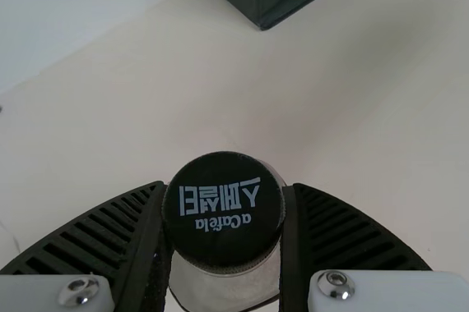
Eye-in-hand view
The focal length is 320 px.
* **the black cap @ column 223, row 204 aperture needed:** 0.04 metres
